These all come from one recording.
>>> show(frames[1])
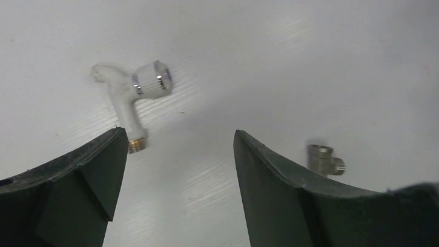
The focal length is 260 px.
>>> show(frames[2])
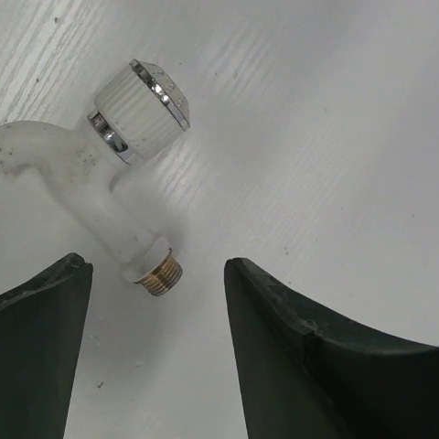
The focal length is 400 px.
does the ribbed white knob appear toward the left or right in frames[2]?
left

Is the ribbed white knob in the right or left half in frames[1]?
left

